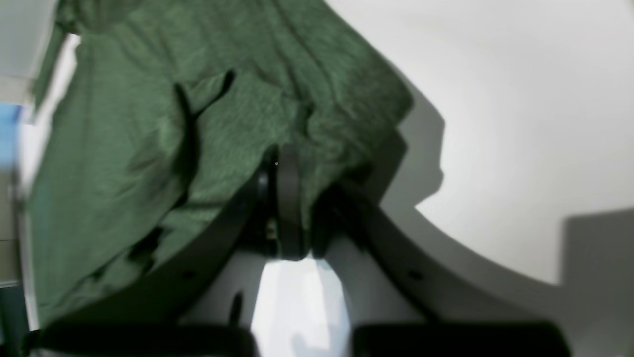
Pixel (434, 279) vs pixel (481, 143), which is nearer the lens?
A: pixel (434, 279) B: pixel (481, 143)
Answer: A
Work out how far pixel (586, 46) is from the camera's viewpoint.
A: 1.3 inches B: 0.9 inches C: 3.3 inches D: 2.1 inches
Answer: C
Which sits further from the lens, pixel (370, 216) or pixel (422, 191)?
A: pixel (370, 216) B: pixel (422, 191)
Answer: B
